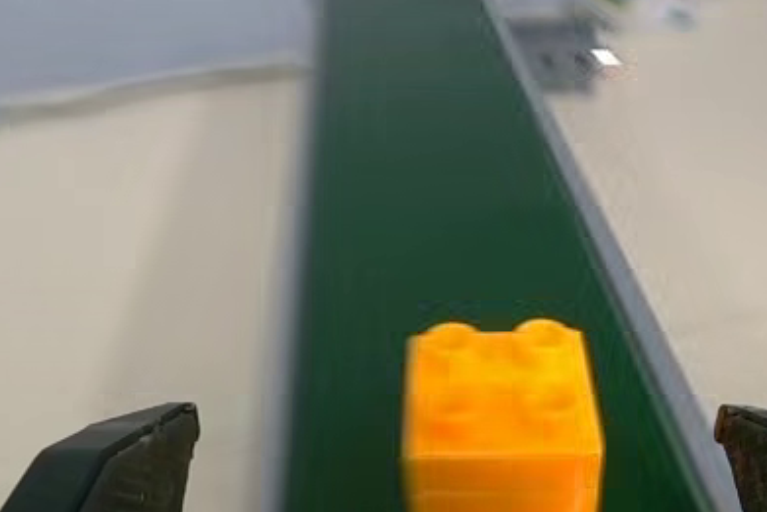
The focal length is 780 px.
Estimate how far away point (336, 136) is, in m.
0.27
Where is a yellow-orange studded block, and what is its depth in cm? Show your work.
Pixel: (507, 428)
Edges: (405, 487), (601, 480)
Size in pixels = √((601 - 405)² + (487 - 480)²) = 196 px
True size ≈ 2.7 cm
Depth = focal length × true size / size in pixels = 780 × 2.7 / 196 = 10.7 cm
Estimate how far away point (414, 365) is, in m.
0.12
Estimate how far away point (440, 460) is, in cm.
10.4
